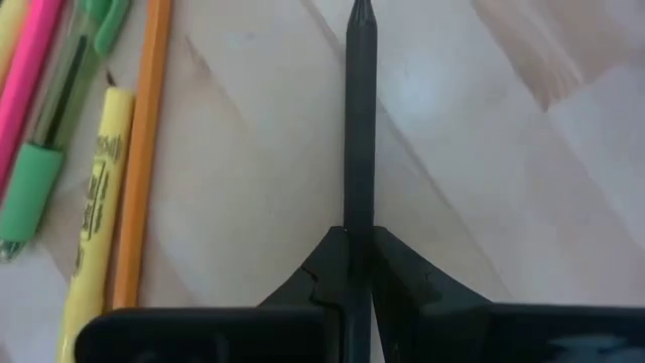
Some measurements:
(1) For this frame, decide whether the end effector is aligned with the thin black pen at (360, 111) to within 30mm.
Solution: No
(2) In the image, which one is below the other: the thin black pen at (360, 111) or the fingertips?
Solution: The fingertips
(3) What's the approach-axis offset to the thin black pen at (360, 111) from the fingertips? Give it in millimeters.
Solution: 10mm
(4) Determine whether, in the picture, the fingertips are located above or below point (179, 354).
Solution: Above
